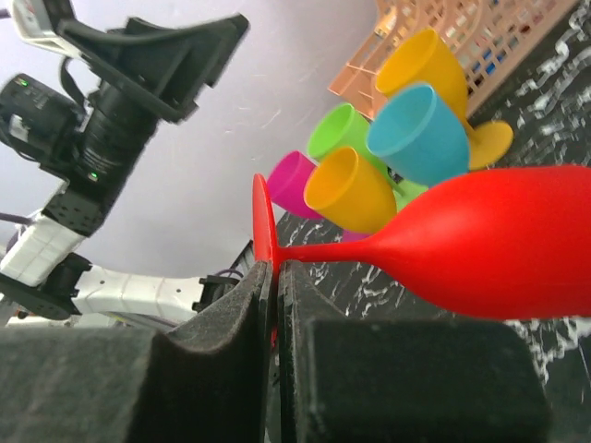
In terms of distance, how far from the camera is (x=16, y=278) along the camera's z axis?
1.634 ft

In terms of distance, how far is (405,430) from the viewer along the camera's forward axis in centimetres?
2.8

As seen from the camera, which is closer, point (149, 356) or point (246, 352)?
point (149, 356)

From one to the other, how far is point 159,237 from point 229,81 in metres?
0.38

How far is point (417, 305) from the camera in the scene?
0.43 metres

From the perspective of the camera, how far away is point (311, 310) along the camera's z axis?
0.287 feet

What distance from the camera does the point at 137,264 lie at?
0.85 m

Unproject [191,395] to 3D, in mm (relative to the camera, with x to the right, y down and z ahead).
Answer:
(-14, 23, 49)

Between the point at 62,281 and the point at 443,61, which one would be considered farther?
the point at 62,281

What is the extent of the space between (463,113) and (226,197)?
556mm

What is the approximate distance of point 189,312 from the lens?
54.3 centimetres

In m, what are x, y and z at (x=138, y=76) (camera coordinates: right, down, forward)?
(-0.123, -0.116, 0.280)

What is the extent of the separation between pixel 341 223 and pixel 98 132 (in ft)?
0.85

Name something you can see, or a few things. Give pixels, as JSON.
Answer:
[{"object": "red wine glass", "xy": [480, 240]}]

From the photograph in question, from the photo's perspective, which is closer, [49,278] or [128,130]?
[128,130]

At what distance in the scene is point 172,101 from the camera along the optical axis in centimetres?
29.0

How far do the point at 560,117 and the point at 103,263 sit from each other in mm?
875

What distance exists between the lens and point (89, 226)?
407 mm
